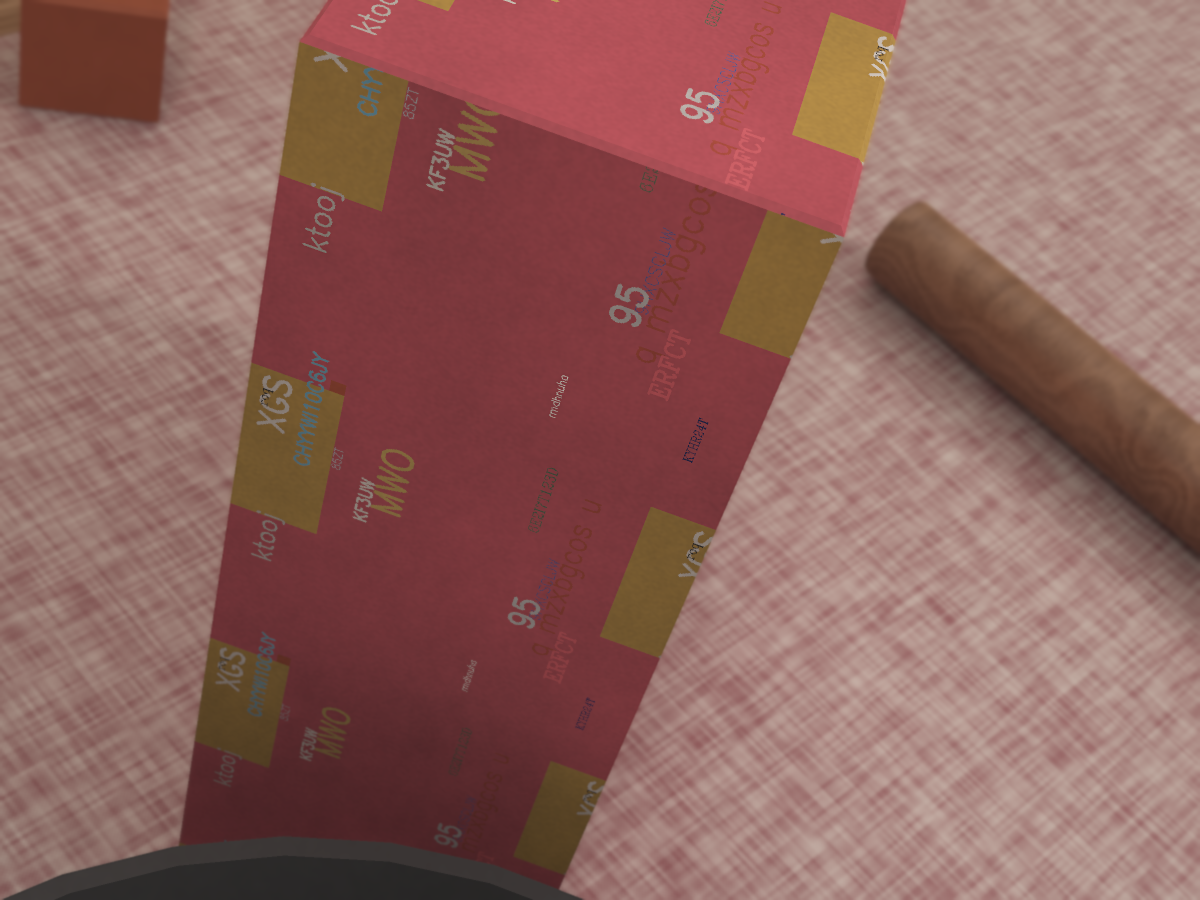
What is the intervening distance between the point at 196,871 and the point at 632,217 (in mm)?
109

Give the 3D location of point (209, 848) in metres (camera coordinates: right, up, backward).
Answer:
(-0.053, -0.054, -0.256)

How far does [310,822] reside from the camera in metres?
0.32

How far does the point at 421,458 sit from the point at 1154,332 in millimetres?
345

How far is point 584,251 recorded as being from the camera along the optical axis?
22.1cm

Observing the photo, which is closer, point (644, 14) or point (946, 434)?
point (644, 14)

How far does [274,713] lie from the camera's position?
0.982ft

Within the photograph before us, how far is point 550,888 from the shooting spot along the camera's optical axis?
0.27 metres

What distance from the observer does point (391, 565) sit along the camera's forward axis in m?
0.27

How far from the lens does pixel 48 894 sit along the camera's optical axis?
0.808ft

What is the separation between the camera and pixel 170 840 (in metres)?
0.36

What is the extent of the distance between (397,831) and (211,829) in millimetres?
36

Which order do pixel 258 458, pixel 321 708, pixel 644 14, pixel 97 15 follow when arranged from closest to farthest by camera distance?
pixel 644 14, pixel 258 458, pixel 321 708, pixel 97 15

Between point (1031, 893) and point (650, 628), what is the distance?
175 mm

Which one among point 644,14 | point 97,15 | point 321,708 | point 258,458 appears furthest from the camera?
point 97,15

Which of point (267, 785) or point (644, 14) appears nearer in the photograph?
point (644, 14)

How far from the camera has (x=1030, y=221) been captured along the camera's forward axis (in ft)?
1.85

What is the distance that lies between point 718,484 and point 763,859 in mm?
170

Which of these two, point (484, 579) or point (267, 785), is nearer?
point (484, 579)

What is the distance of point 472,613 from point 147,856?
0.181 ft

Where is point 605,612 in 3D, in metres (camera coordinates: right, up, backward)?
(0.001, -0.023, -0.263)

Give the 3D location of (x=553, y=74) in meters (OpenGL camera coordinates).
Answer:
(-0.005, 0.043, -0.217)

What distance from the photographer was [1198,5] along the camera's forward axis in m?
0.68
